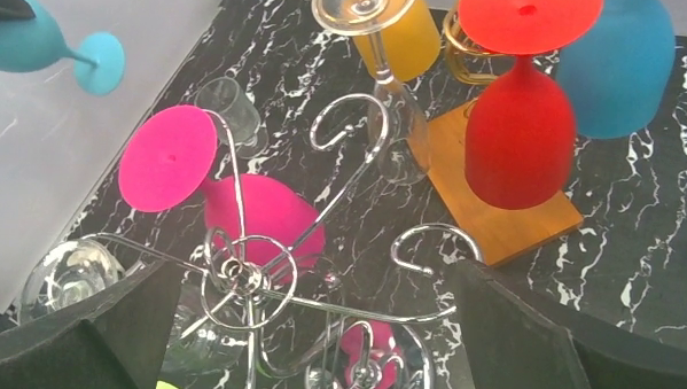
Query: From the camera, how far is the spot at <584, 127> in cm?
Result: Approx. 40.7 centimetres.
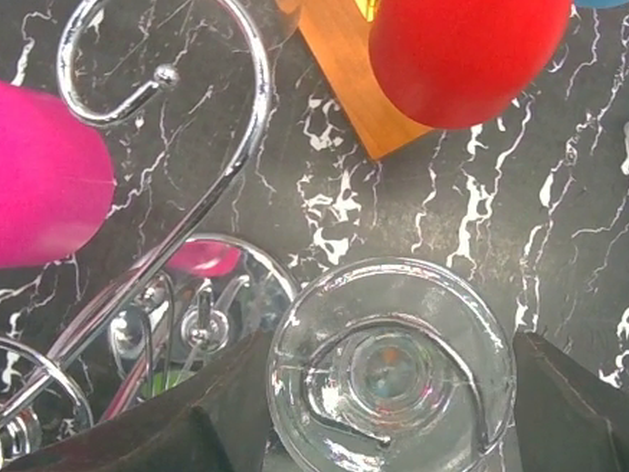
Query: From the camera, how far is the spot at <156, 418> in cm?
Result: Approx. 9.4 centimetres.
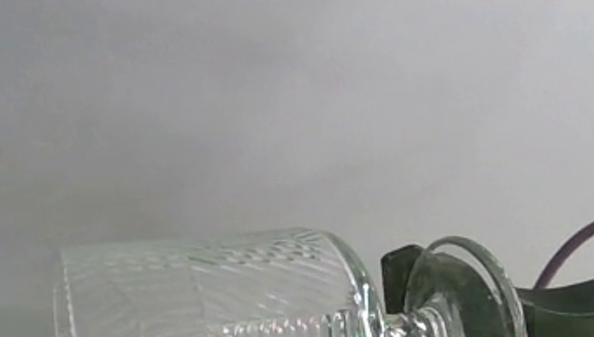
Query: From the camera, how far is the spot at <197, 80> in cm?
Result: Approx. 60.6 centimetres.
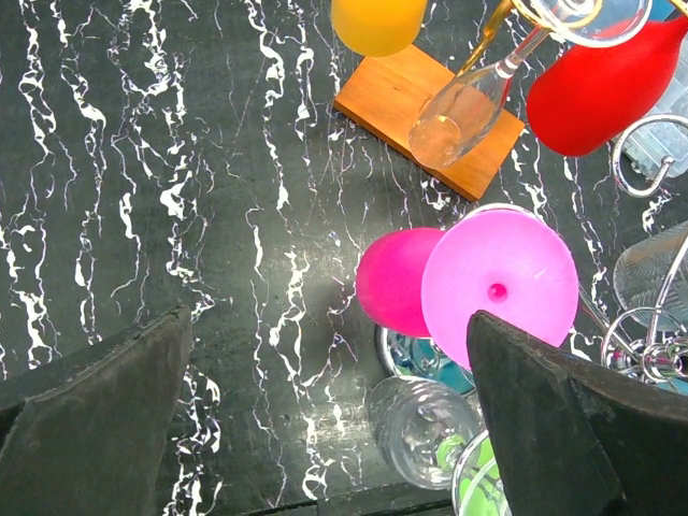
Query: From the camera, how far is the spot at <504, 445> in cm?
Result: Approx. 11.8 centimetres.
